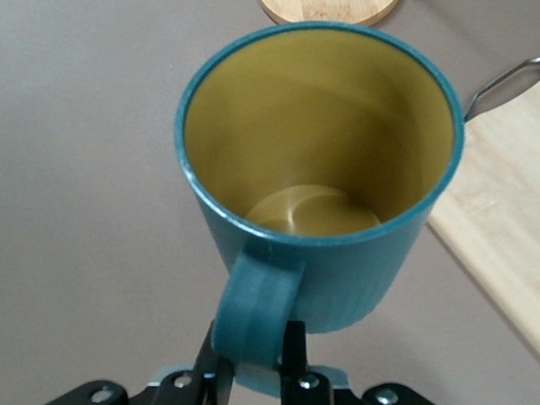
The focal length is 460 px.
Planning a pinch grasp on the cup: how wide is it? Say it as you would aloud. seven centimetres
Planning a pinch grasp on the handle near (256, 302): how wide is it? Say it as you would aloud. two centimetres
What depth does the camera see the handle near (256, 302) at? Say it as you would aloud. twelve centimetres
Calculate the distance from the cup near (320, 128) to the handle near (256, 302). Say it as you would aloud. nine centimetres
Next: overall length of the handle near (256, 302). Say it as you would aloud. three centimetres
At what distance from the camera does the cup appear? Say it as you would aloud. nineteen centimetres
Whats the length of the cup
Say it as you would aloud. eleven centimetres
